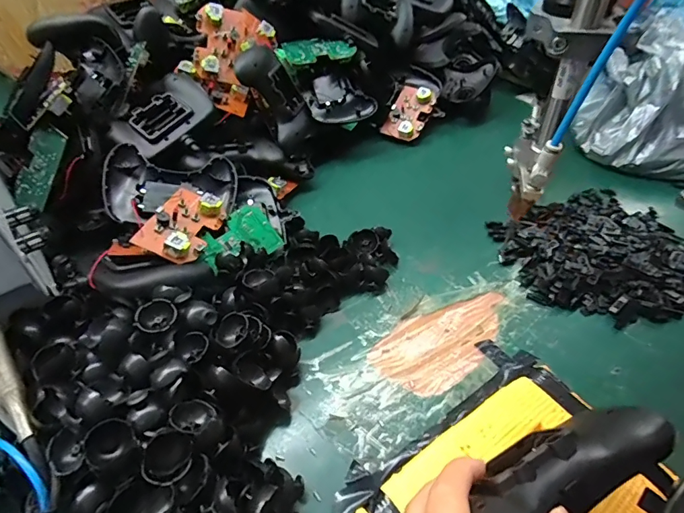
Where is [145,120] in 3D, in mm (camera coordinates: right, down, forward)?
(-216, -150, 470)

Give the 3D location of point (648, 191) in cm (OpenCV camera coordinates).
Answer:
(41.4, -8.8, 57.7)

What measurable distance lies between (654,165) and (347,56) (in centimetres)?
43.5

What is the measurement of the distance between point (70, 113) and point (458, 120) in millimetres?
529

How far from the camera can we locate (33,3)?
570mm

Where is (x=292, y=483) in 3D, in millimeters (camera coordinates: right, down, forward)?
(-33, 150, 283)

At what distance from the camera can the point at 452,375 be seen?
0.361 meters

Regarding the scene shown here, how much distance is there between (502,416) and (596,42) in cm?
25.0

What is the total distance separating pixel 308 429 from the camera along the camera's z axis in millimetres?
325

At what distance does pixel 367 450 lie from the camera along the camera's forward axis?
31.4 centimetres

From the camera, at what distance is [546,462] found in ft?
0.723

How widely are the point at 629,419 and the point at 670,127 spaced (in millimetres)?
517

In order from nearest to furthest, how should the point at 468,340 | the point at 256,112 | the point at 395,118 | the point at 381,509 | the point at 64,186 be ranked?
the point at 381,509 < the point at 468,340 < the point at 64,186 < the point at 256,112 < the point at 395,118

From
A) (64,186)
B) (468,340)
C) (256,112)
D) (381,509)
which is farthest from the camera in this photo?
(256,112)

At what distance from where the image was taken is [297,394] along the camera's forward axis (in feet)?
1.135

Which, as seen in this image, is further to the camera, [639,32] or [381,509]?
[639,32]

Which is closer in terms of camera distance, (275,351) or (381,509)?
(381,509)

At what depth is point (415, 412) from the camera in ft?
1.105

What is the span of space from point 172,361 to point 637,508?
1.043 ft

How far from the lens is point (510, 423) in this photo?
316mm

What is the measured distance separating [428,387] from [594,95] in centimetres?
56.1

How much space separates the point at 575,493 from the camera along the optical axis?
0.207 metres

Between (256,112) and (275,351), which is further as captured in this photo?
(256,112)
